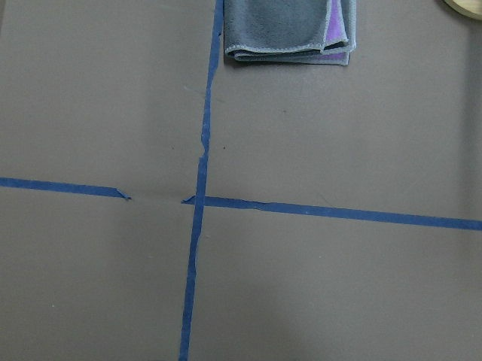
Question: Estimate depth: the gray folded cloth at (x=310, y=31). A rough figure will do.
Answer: 349 mm

